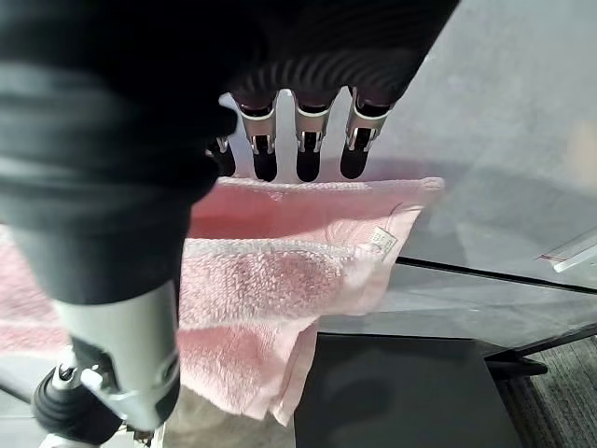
### What's the depth to the spot at pixel (x=584, y=343) (inches)? Roughly is fine.
About 23 inches

### Would you say the spot at pixel (x=445, y=388) or the spot at pixel (x=381, y=405) is farther from the camera?
The spot at pixel (x=445, y=388)

### Please tell me whether the spot at pixel (x=159, y=375) or the spot at pixel (x=427, y=397) is farther from the camera.
The spot at pixel (x=427, y=397)

